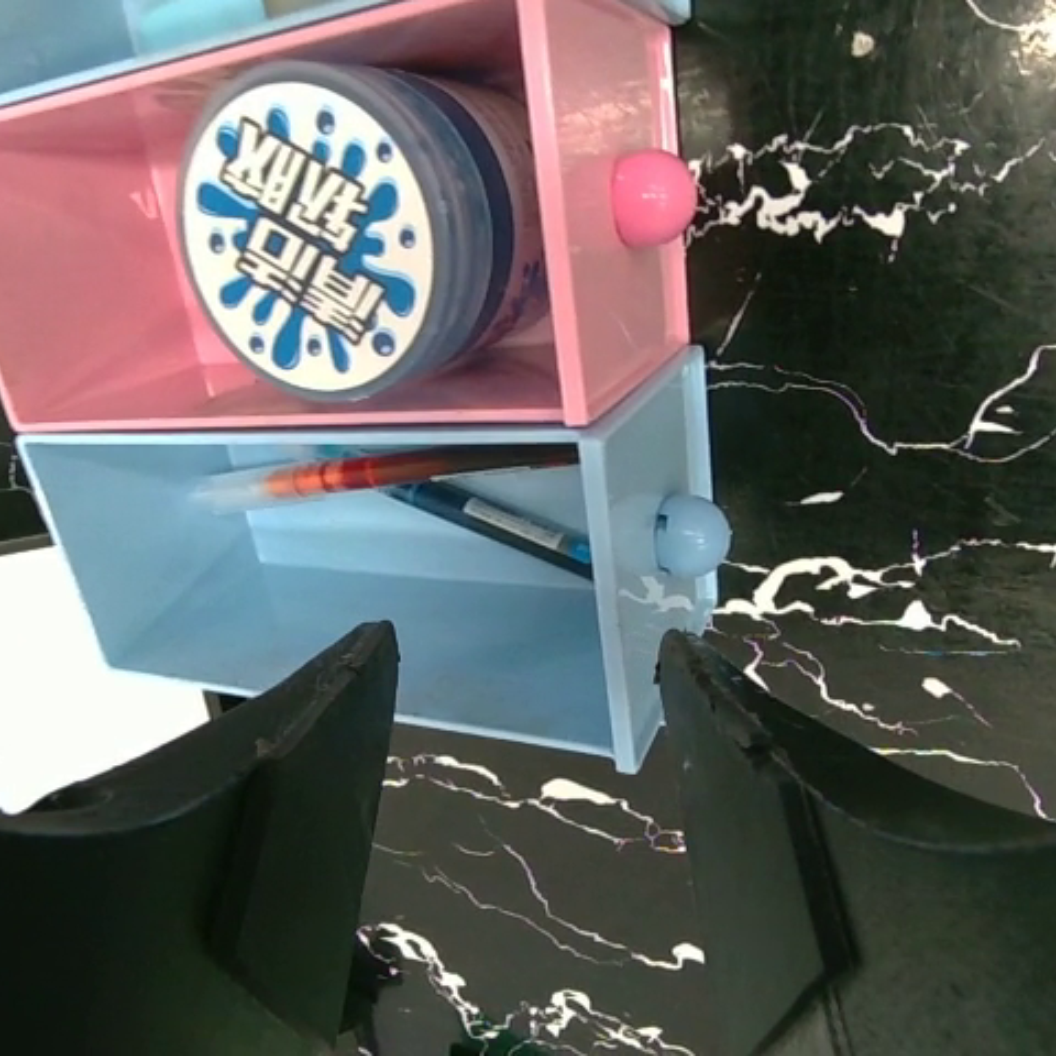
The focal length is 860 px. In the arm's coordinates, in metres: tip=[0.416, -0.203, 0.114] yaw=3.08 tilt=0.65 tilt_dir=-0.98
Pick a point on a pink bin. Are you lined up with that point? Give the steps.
Pink bin: pixel (592, 265)
Going straight down, the gripper lands at: (686, 489)
Error right in the picture: about -0.003 m
Error up in the picture: about 0.061 m
Picture right, in the arm's axes = (cos(yaw), sin(yaw)) = (cos(3.08), sin(3.08)) = (-0.998, 0.062)
Picture up, in the arm's axes = (-sin(yaw), cos(yaw)) = (-0.062, -0.998)
Move = error right * picture right + error up * picture up = -0.003 * (-0.998, 0.062) + 0.061 * (-0.062, -0.998) = (-0.001, -0.061) m
Goal = tip + move = (0.416, -0.203) + (-0.001, -0.061) = (0.415, -0.264) m
Distance to move = sqrt((-0.001)^2 + (-0.061)^2) = 0.061 m
Lined up (within 0.02 m)? 0.061 >= 0.02, so no
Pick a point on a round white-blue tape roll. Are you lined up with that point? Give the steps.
Round white-blue tape roll: pixel (344, 232)
Going straight down, the gripper lands at: (686, 489)
Error right in the picture: about -0.050 m
Error up in the picture: about 0.066 m
Picture right, in the arm's axes = (cos(yaw), sin(yaw)) = (cos(3.08), sin(3.08)) = (-0.998, 0.062)
Picture up, in the arm's axes = (-sin(yaw), cos(yaw)) = (-0.062, -0.998)
Move = error right * picture right + error up * picture up = -0.050 * (-0.998, 0.062) + 0.066 * (-0.062, -0.998) = (0.046, -0.069) m
Goal = tip + move = (0.416, -0.203) + (0.046, -0.069) = (0.462, -0.272) m
Distance to move = sqrt(0.046^2 + (-0.069)^2) = 0.083 m
Lined up (within 0.02 m)? 0.083 >= 0.02, so no
